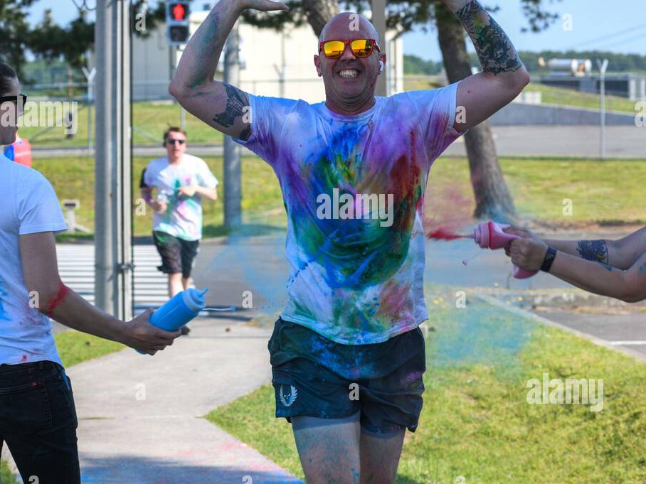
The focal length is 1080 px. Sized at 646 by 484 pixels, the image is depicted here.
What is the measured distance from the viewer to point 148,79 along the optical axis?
52.8 meters

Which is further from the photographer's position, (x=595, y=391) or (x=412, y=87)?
(x=412, y=87)

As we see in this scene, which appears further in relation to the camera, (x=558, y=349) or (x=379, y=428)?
(x=558, y=349)

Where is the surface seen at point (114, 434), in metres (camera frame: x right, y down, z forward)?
(-1.39, 1.29, 7.29)

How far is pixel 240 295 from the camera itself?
44.6 ft

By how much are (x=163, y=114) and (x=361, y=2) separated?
19.2 metres

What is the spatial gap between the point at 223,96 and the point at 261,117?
16 cm

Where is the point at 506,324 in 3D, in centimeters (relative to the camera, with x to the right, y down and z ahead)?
(190, 85, 1114)

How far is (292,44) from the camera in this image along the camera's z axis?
53.3 meters

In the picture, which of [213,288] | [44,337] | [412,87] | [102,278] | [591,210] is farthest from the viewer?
[412,87]

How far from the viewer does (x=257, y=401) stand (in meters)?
8.18

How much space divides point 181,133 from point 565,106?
117 ft

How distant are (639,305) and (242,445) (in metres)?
7.67

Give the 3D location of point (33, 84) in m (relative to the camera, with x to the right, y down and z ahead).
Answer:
(-6.96, -3.80, 26.29)

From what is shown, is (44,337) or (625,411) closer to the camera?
(44,337)

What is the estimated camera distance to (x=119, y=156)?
1143 cm

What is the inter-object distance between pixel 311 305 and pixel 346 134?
0.61 meters

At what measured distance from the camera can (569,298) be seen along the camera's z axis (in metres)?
13.3

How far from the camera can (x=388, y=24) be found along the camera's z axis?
69.9 feet

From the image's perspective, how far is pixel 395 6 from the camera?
20.6m

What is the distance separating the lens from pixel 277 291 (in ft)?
17.2

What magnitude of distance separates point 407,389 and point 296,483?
2591mm

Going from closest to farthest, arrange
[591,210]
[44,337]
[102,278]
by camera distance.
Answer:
[44,337] → [102,278] → [591,210]
